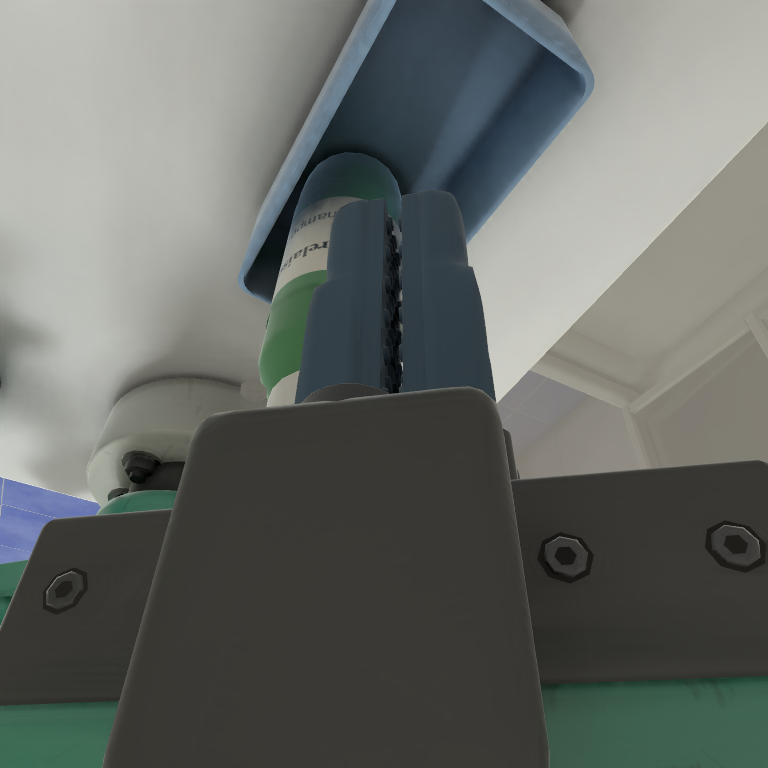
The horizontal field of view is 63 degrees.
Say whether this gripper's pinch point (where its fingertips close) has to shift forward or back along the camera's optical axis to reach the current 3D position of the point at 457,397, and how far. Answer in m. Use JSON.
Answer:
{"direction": "back", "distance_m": 0.077}

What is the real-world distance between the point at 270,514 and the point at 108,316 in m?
0.36

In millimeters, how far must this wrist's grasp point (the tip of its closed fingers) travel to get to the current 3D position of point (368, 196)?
140

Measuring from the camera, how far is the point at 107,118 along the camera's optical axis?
0.928ft

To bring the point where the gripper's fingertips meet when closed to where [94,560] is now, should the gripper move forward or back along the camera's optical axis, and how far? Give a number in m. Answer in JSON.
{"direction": "back", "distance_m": 0.059}

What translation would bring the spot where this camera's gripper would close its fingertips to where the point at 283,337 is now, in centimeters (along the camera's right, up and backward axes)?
(-3.6, -1.5, -7.6)

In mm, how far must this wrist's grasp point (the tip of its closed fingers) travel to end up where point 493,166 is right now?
151

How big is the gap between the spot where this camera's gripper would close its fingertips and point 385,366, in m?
0.04

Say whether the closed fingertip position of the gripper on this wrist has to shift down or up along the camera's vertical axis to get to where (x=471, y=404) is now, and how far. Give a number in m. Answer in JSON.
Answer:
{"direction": "down", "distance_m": 0.032}

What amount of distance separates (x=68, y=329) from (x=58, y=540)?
0.35 metres

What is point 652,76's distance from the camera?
0.863ft

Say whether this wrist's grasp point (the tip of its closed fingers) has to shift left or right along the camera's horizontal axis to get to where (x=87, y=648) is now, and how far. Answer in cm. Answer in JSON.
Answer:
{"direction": "left", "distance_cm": 3.1}

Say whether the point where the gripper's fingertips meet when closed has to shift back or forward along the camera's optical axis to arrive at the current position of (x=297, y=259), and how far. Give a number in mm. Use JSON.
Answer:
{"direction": "forward", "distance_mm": 104}

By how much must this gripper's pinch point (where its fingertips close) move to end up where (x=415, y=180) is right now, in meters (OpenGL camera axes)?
(0.012, 0.067, -0.173)

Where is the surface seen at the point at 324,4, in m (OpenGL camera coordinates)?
(-0.024, 0.151, -0.247)

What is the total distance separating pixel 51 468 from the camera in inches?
18.91

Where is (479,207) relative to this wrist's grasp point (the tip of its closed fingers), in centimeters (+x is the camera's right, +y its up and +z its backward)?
(3.6, 4.2, -12.8)

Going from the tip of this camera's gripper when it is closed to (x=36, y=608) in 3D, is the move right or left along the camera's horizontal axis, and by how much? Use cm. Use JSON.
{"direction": "left", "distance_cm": 3.8}

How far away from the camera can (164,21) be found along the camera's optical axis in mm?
254

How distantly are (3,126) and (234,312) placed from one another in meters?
0.14
